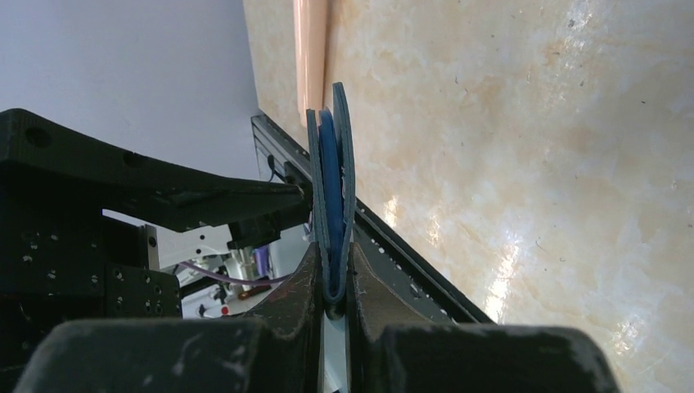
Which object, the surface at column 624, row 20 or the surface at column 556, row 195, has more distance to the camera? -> The surface at column 556, row 195 lies farther out.
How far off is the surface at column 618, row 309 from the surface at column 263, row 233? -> roughly 42.0 cm
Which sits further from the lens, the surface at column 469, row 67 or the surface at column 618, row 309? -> Farther: the surface at column 469, row 67
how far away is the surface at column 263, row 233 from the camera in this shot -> Roughly 51.4 cm.
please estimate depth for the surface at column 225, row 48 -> It's about 69.8 cm away.
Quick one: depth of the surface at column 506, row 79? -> Roughly 21.7 cm.
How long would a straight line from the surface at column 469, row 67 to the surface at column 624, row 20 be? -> I'd say 9.2 cm.
